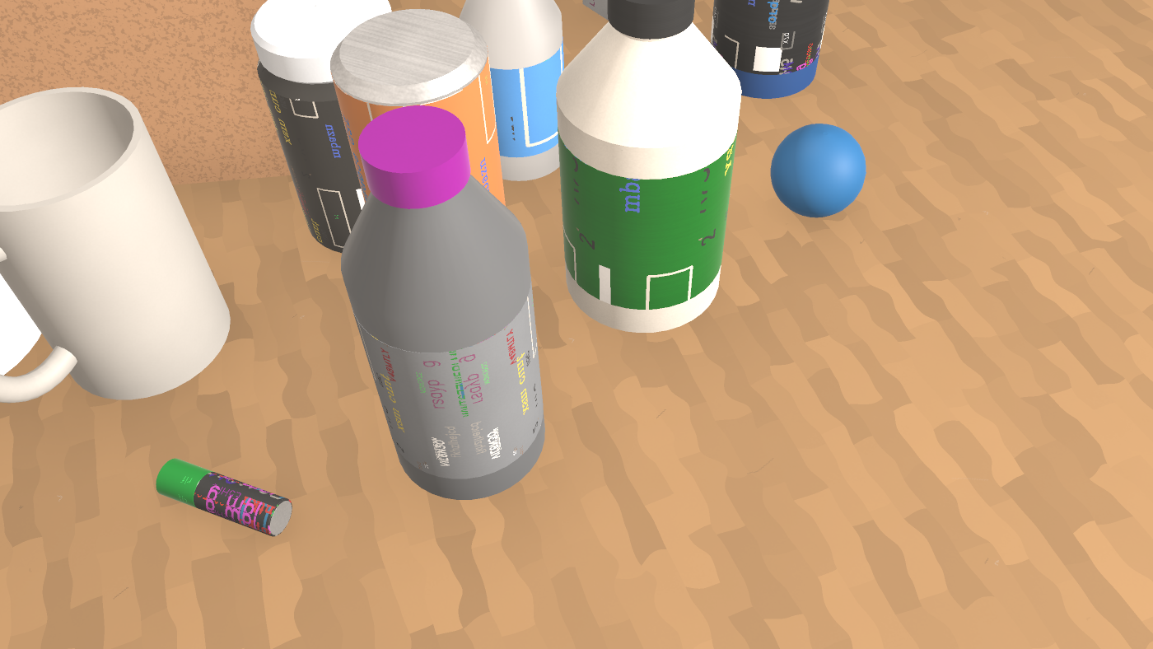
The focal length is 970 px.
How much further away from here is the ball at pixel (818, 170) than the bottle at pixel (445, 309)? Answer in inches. 5.6 inches
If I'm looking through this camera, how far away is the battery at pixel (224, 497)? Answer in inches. 13.8 inches
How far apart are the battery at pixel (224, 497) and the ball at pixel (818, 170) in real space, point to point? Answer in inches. 10.9 inches
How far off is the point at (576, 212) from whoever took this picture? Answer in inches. 14.9 inches
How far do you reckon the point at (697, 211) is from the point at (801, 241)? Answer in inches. 3.9 inches
